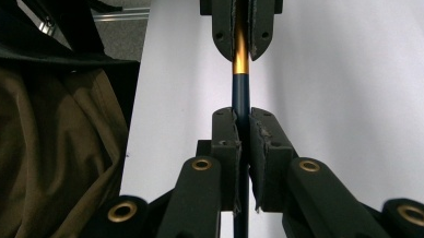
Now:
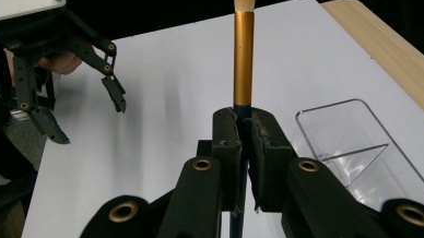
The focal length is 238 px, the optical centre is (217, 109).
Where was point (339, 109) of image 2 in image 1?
out of view
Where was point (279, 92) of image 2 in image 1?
out of view
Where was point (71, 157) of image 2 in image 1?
[186, 13]
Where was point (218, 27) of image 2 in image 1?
out of view
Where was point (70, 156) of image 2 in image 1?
[185, 12]
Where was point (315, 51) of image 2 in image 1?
out of view
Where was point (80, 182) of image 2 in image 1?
[201, 40]
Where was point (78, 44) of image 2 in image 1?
out of view
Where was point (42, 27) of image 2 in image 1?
out of view
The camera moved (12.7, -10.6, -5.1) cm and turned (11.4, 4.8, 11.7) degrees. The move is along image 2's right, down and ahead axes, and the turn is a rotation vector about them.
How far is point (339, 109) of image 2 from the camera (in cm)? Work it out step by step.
Match in image 1: out of view, so can't triangulate
Estimated depth ≈ 20.3 cm
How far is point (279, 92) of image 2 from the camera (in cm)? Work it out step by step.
Match in image 1: out of view, so can't triangulate
Estimated depth ≈ 34.6 cm
